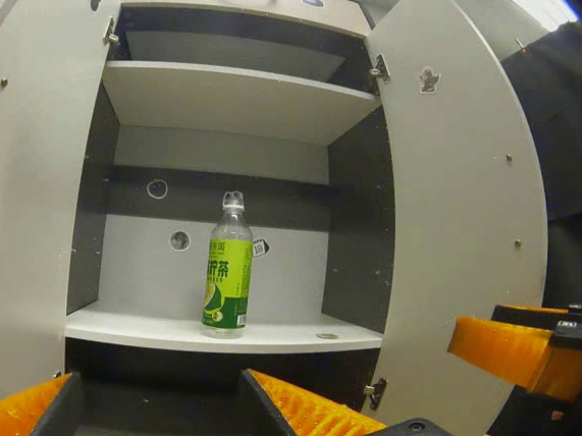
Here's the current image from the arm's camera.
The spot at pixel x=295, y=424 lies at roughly 4 in from the camera.
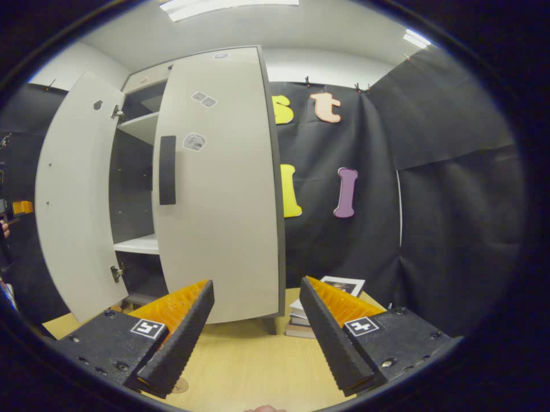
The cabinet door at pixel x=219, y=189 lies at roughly 13 in from the camera.
